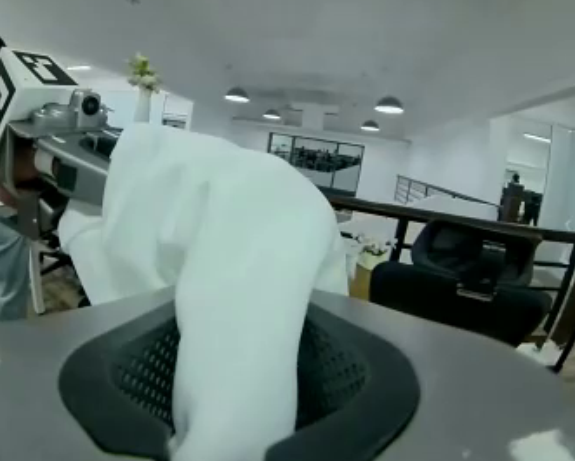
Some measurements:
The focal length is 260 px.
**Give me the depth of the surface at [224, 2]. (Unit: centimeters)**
around 298 centimetres

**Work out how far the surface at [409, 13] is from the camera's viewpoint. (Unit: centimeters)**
around 287 centimetres

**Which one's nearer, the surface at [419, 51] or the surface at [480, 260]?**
the surface at [480, 260]

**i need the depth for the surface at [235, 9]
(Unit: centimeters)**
around 316 centimetres

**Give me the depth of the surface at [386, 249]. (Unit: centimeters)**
around 136 centimetres

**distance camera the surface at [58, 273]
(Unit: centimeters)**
around 167 centimetres

